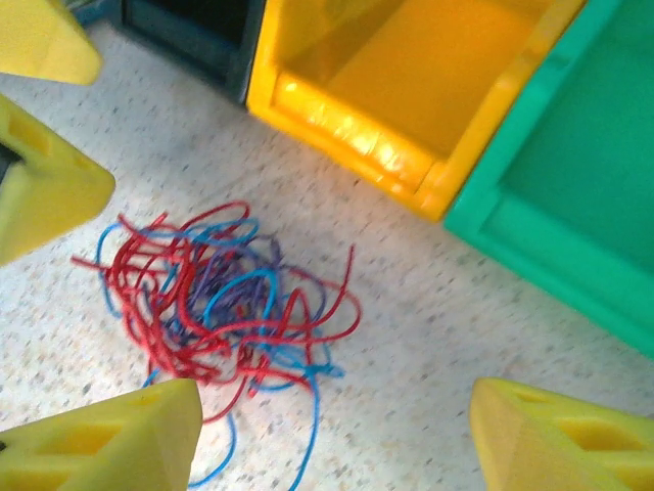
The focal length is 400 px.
The image puts pixel (x=635, y=298) at a depth of 15 cm.
Taking depth into account, pixel (x=113, y=130) and pixel (x=618, y=214) are 30 cm apart.
The depth gap between pixel (x=526, y=161) and the farther pixel (x=113, y=130) is 4 cm.
Looking through the camera, pixel (x=618, y=214) is about 20 cm away.
Pixel (x=280, y=239) lies at roughly 22 cm from the camera.
